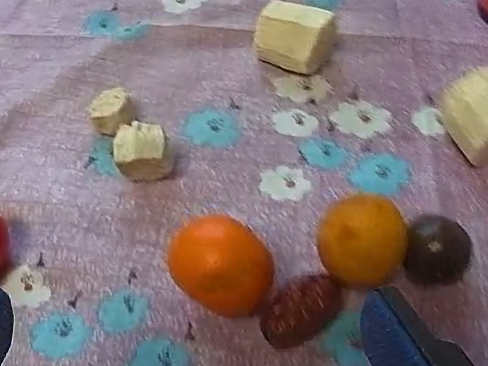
- Suppose the dark round fruit at (438, 255) gets nudged to the right in the picture; would it end up more centred?
- No.
- From the camera's view, is it untrue that the tangerine at (218, 262) is not to the left of the dark round fruit at (438, 255)?
- Yes.
